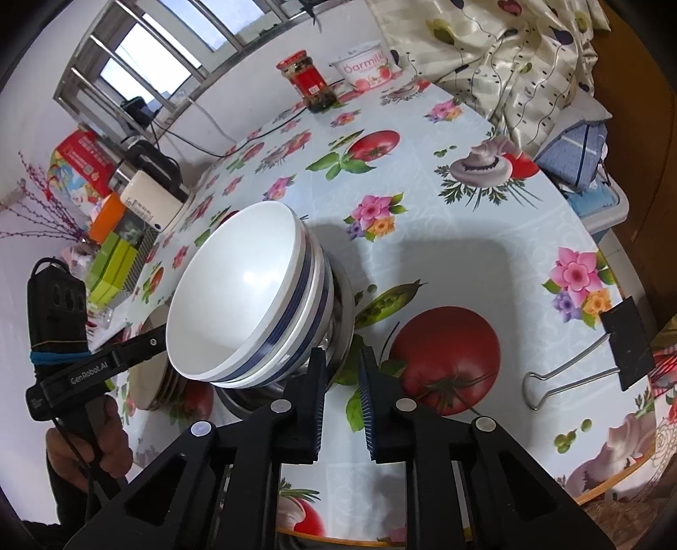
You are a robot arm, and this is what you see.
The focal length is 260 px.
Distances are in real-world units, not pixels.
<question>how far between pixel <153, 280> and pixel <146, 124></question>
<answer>about 56.0 cm</answer>
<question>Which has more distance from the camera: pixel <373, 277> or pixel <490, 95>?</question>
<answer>pixel <490, 95></answer>
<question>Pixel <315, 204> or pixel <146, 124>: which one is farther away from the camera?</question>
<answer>pixel <146, 124></answer>
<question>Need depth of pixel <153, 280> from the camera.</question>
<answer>about 47.3 cm</answer>
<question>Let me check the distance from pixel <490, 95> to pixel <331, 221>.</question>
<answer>about 42.0 cm</answer>
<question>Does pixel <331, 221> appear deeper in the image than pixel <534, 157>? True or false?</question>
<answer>false</answer>
